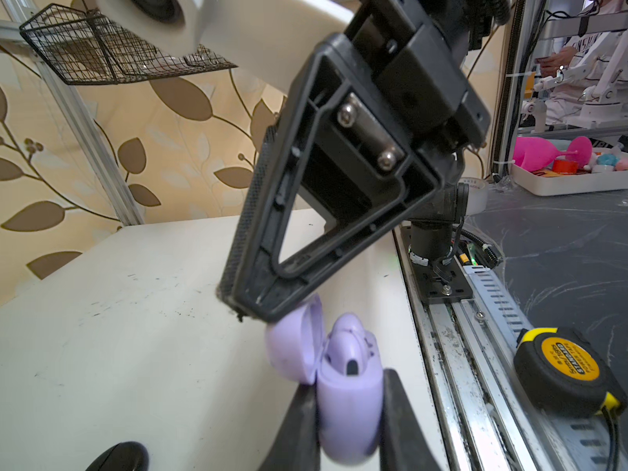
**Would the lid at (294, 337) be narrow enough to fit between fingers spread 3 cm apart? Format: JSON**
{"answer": true}

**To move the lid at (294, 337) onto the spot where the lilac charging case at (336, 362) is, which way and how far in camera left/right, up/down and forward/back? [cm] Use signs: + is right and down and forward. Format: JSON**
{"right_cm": 1.2, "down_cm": 0.8, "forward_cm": 0.2}

